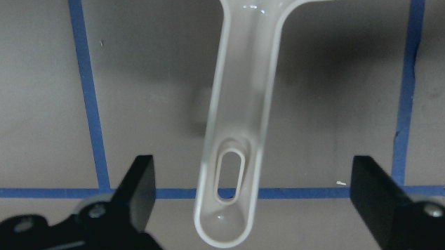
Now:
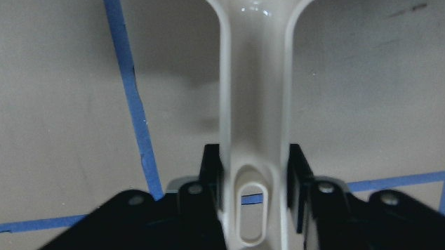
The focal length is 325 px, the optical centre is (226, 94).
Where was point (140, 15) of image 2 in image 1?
out of view
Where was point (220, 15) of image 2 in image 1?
moved
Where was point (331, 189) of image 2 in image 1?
on the gripper
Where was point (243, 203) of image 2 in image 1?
out of view
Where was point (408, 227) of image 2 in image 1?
on the gripper
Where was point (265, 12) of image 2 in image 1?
moved
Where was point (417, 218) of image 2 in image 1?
on the gripper
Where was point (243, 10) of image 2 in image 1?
moved
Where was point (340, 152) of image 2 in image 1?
out of view
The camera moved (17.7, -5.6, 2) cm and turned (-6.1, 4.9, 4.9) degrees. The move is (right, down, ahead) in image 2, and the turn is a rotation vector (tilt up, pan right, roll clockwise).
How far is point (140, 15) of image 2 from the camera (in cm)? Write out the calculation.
Same point in image 1: out of view, so can't triangulate
Estimated depth ~ 20.7 cm
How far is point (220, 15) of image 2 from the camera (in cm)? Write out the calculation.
Same point in image 1: it moved, so can't triangulate
Estimated depth ~ 14.8 cm
